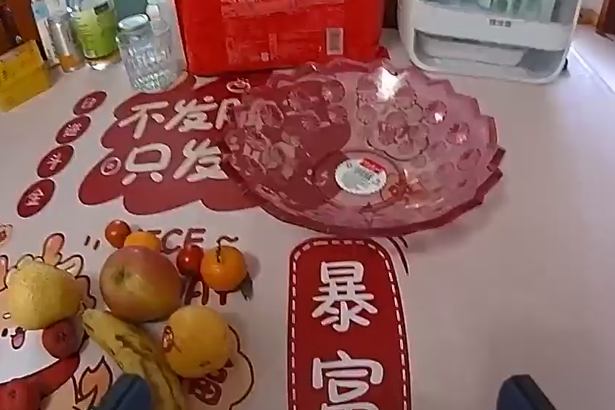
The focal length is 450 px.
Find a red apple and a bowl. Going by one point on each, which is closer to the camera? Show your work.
Red apple: at (137, 281), depth: about 32.6 cm
Bowl: at (349, 149), depth: about 49.5 cm
Depths: 32.6 < 49.5
Closer to the camera: red apple
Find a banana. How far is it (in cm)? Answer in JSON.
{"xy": [124, 341], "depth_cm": 31.6}
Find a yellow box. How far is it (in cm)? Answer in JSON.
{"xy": [18, 72], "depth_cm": 59.3}
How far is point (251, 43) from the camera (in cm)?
56.2
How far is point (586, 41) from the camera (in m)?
2.33
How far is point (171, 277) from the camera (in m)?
0.35
